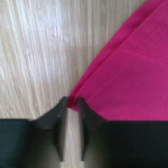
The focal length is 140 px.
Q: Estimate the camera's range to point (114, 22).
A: 12.6 cm
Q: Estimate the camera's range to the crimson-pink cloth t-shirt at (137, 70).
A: 14.0 cm
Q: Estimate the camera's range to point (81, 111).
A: 10.4 cm
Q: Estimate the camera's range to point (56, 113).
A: 9.6 cm
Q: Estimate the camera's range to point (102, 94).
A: 15.0 cm
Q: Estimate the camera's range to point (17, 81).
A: 14.9 cm
